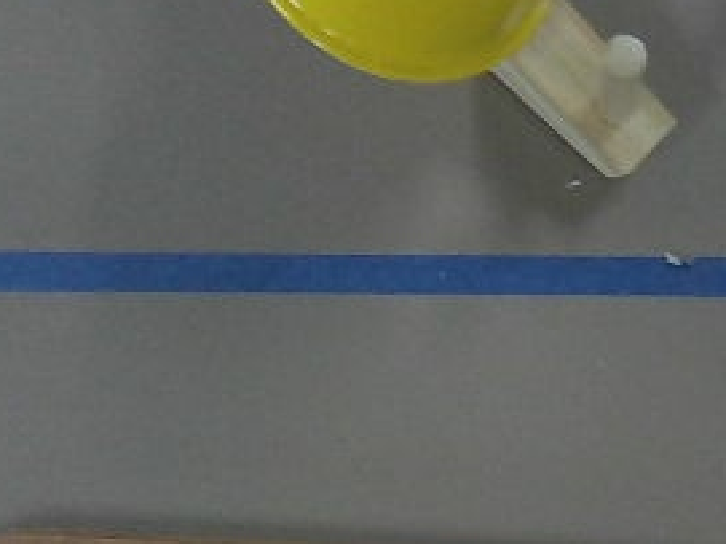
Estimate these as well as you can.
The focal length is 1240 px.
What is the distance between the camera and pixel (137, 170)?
About 0.333 m.
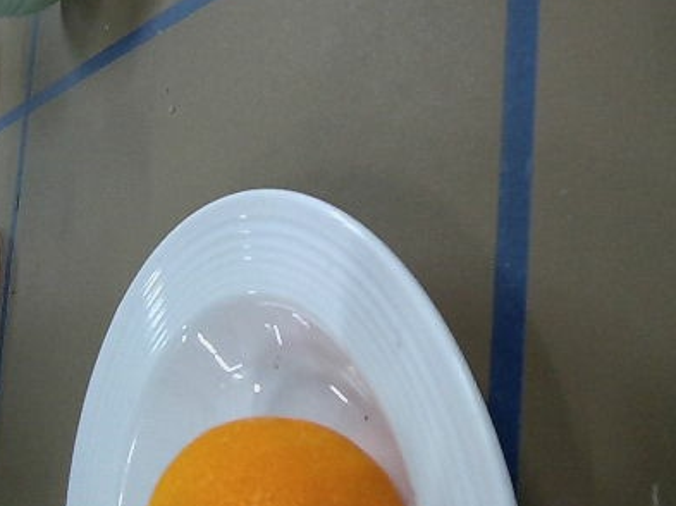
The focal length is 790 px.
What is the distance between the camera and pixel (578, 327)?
About 0.181 m.
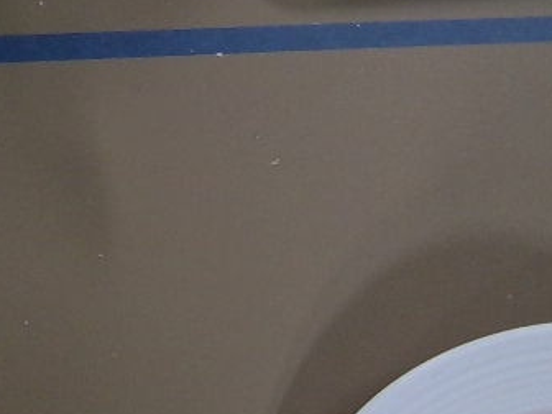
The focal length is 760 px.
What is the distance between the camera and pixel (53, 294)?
About 0.275 m.
